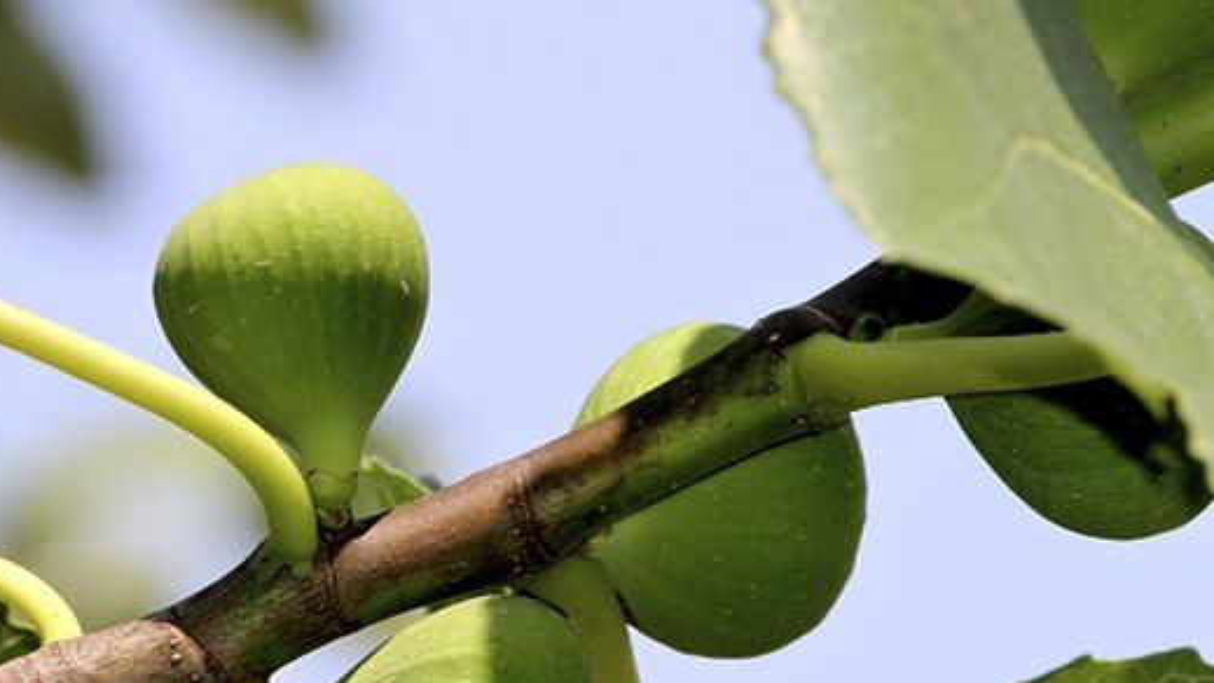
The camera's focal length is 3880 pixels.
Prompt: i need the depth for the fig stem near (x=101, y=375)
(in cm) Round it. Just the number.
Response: 48

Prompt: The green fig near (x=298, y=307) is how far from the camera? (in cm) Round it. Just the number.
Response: 50

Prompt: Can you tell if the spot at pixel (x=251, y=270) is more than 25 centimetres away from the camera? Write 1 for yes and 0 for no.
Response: 1

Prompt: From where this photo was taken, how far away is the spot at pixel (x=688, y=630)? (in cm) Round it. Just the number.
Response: 51

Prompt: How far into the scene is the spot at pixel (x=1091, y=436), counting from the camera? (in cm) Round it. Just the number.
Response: 49

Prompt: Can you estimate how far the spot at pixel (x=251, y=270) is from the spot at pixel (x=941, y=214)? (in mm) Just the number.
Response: 153

